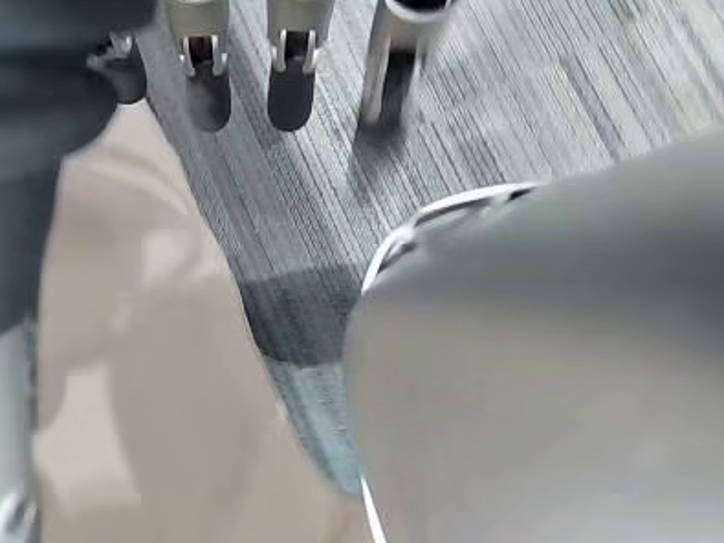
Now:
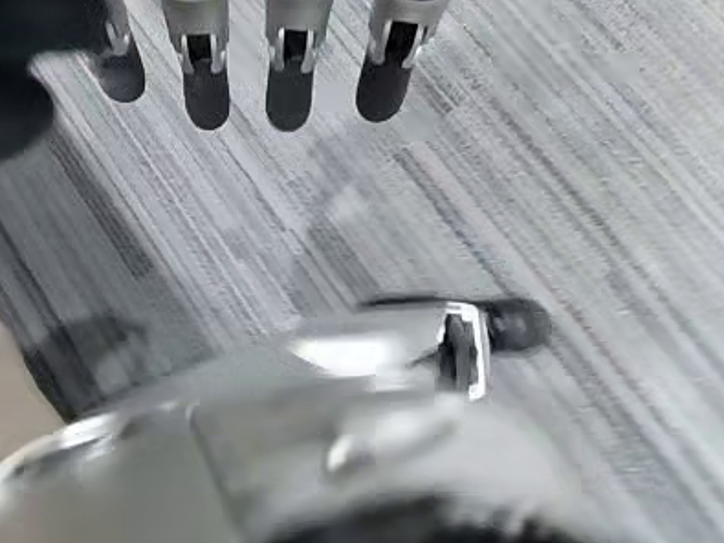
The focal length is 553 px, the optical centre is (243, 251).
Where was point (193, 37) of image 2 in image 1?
on the gripper
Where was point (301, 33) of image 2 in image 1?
on the gripper
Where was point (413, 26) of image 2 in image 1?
on the gripper
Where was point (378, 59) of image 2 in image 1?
on the gripper
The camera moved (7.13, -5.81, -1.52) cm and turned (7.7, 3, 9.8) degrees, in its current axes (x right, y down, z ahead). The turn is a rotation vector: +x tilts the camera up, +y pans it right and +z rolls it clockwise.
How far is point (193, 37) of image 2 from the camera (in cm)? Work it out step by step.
In image 1: it moves with the camera, so can't triangulate
Depth by eye ≈ 14.8 cm
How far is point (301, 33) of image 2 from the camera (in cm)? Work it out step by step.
In image 1: it moves with the camera, so can't triangulate
Depth by eye ≈ 14.9 cm
